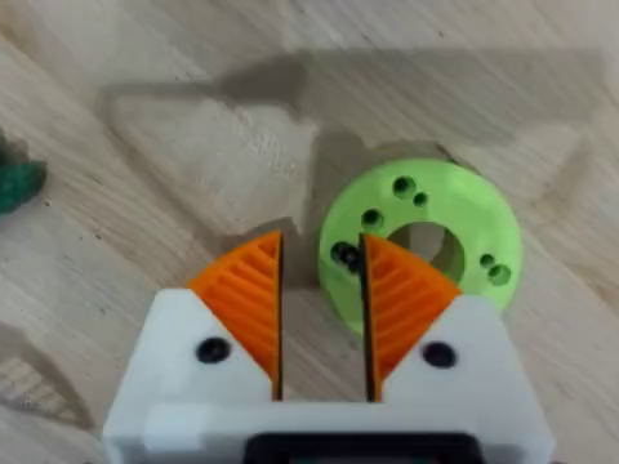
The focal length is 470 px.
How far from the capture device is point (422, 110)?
208 mm

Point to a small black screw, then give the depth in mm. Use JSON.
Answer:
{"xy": [344, 255], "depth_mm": 203}

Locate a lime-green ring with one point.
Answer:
(464,226)

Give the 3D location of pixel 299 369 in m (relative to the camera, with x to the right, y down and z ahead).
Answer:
(-0.005, 0.069, 0.239)

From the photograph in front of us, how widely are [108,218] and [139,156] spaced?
0.033 metres

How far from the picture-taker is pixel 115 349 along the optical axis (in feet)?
0.782

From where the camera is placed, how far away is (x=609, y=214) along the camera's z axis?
218 mm

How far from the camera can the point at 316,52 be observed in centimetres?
20.3

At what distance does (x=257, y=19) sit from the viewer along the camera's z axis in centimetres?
20.0

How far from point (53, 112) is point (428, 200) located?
169 millimetres

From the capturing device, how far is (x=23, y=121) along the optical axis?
211 millimetres

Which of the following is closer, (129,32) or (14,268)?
(129,32)

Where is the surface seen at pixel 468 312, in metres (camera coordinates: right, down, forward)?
(0.052, 0.026, 0.154)

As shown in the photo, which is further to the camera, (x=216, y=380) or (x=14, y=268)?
(x=14, y=268)

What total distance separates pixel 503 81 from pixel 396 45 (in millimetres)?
50

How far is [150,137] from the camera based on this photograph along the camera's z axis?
213 mm

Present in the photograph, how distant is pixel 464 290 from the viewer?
8.14 inches

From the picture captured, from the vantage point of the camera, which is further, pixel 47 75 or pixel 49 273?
pixel 49 273
